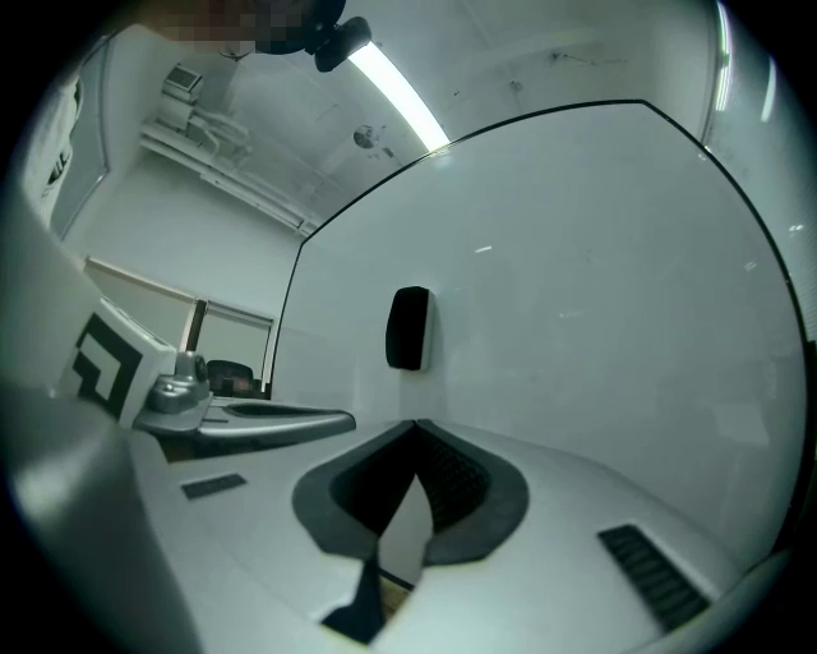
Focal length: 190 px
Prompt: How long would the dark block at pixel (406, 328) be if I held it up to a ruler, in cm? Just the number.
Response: 10.9

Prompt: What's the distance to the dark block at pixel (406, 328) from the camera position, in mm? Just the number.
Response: 246

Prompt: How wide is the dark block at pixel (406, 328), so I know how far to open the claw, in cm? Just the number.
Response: 5.8

